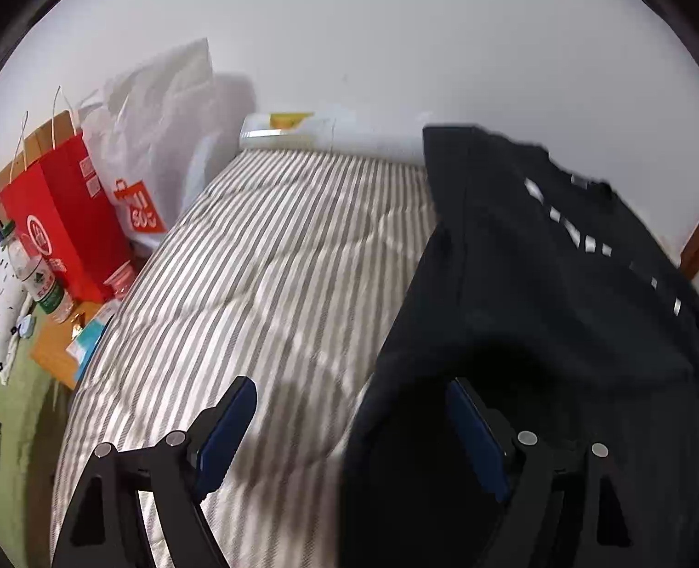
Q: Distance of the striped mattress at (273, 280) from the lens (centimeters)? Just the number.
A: 18.1
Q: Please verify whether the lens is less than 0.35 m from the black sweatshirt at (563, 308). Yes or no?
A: Yes.
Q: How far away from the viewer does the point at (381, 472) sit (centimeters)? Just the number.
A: 10.4
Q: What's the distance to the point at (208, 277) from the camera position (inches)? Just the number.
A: 7.0
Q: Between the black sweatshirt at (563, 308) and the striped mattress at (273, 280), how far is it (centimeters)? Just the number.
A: 19.2
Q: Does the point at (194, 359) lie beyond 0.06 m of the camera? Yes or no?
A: Yes.
